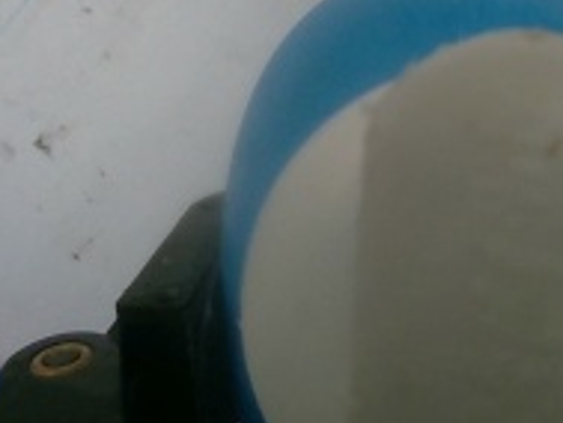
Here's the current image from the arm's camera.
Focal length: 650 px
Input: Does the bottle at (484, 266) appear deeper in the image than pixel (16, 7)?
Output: no
